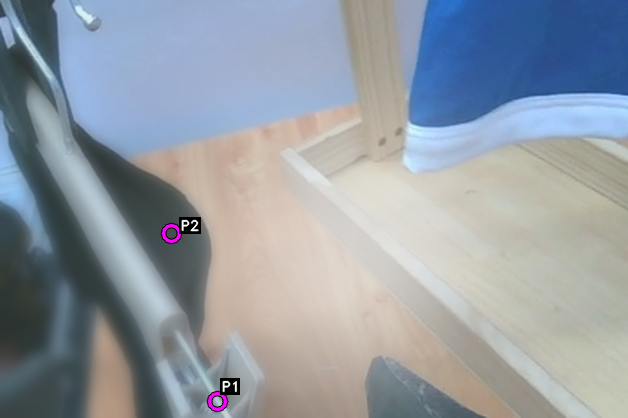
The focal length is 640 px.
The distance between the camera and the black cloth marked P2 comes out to twenty-nine centimetres.
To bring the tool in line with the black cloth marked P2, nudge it left.
